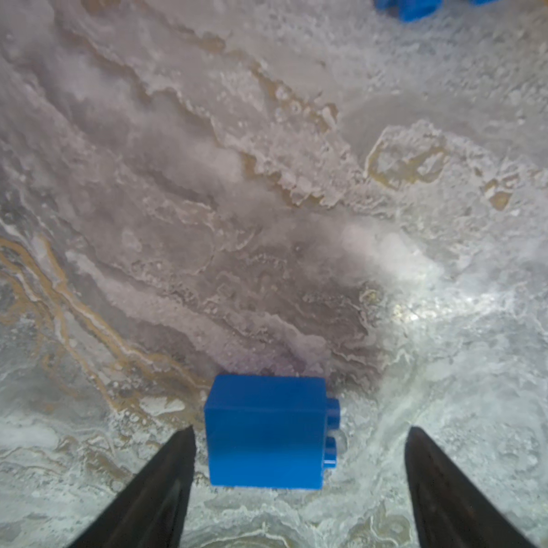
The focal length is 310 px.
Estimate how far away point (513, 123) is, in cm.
8.2
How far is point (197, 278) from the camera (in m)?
0.098
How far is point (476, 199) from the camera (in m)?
0.089
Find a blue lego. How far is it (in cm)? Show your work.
Position in the image: (271, 417)
Opposite edges: (206, 430), (326, 434)
Size in the image = sqrt((326 - 206)**2 + (434 - 430)**2) = 120 px
True size ~ 3.8 cm
Distance = focal length * true size / size in the image = 310 * 3.8 / 120 = 9.8 cm
